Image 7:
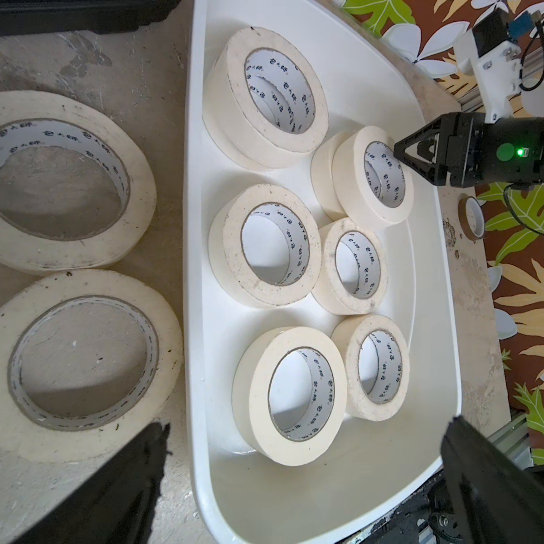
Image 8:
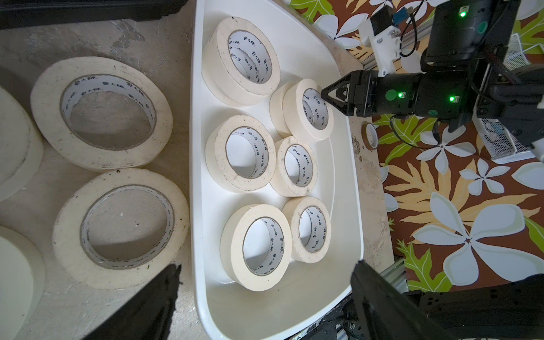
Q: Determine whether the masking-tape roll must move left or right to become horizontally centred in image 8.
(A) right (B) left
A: (A)
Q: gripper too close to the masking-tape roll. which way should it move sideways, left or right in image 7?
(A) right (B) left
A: (A)
